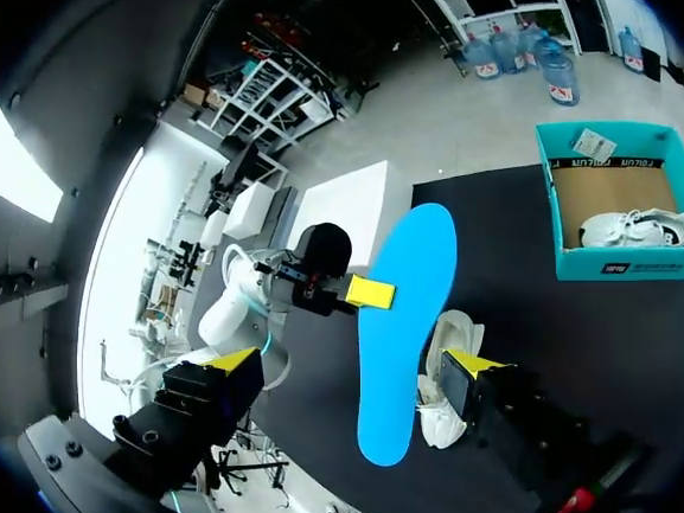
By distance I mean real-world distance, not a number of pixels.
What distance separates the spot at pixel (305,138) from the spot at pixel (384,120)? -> 186 centimetres
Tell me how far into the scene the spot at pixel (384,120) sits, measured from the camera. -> 241 centimetres
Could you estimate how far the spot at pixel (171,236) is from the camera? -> 310 centimetres
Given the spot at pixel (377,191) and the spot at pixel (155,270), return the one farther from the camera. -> the spot at pixel (155,270)
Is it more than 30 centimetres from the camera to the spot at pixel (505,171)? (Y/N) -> Y
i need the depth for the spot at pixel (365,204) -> 63 centimetres
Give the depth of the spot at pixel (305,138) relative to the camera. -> 384 centimetres
